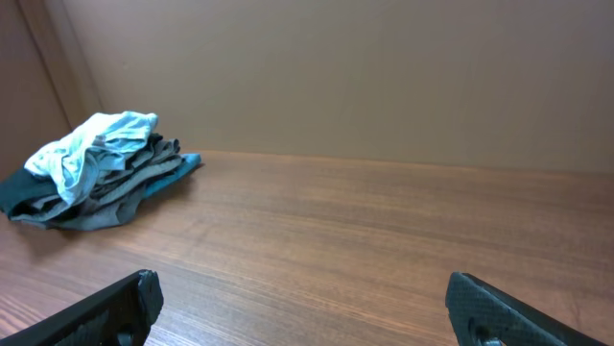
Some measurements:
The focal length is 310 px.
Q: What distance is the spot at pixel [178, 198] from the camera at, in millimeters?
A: 587 mm.
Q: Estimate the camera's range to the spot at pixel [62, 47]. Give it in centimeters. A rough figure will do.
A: 84 cm.
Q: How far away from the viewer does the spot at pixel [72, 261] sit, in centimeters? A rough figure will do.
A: 44 cm.
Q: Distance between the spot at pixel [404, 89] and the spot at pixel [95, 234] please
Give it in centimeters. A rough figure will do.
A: 57 cm.
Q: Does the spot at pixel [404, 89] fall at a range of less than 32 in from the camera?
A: Yes.
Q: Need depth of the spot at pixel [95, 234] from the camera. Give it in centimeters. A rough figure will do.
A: 51 cm.
